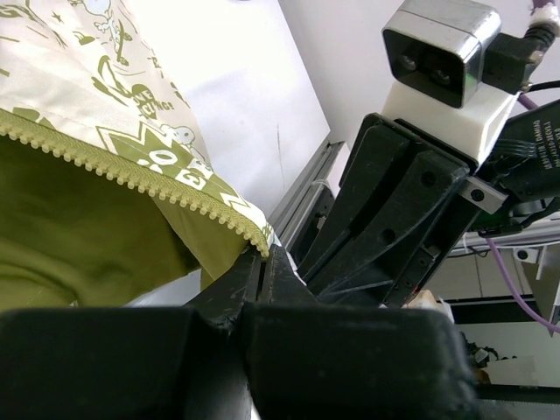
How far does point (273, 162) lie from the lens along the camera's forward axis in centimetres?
48.4

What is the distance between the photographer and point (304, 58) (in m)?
0.710

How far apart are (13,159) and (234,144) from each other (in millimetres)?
244

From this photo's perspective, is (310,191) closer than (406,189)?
No

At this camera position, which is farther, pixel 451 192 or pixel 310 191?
pixel 310 191

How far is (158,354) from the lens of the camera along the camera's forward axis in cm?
3.3

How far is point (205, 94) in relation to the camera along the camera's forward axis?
38.3cm

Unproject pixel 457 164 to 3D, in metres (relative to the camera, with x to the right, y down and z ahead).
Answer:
(0.080, -0.022, 0.154)

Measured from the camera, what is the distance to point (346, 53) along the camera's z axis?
0.677 m

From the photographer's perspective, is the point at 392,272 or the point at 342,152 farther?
the point at 342,152

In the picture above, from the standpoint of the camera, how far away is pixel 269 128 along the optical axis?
495mm

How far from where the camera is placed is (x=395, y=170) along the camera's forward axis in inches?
6.71

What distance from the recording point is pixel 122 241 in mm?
233

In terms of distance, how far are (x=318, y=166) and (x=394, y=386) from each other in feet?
2.053

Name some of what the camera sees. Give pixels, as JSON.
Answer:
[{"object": "olive teeth", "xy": [130, 184]}]

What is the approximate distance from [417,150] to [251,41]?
421mm

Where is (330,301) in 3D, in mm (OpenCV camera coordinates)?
(28, 49, 190)

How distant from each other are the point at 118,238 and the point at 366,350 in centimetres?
23.3
